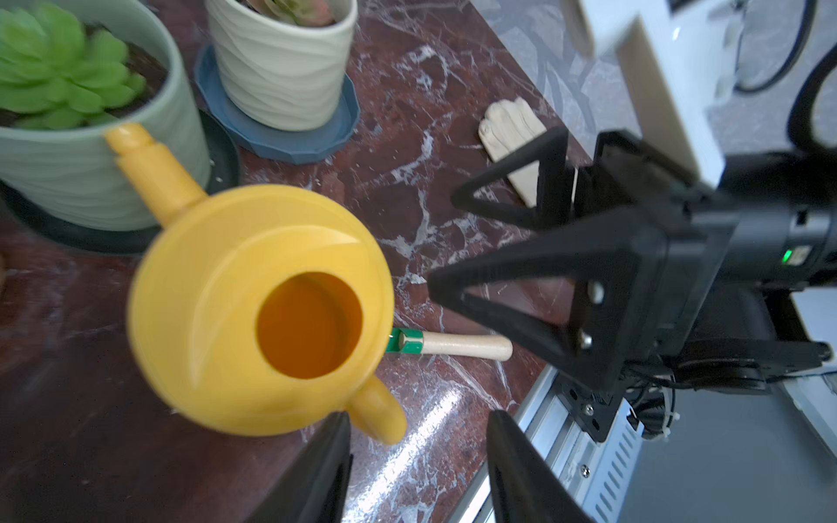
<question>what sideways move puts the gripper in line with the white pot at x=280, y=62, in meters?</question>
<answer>0.096 m to the left</answer>
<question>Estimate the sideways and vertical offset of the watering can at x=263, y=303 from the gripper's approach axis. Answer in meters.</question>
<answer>0.059 m to the left / 0.024 m up</answer>
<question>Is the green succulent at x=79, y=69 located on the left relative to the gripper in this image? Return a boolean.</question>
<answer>true</answer>
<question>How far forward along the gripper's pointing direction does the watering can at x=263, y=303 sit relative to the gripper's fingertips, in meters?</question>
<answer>0.031 m</answer>
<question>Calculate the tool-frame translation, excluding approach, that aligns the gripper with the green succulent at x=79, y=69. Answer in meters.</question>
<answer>0.167 m to the left / 0.101 m up</answer>
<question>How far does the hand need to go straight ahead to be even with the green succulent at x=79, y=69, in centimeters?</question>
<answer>10.7 cm</answer>
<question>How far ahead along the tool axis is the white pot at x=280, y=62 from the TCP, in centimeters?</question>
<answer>18.1 cm</answer>
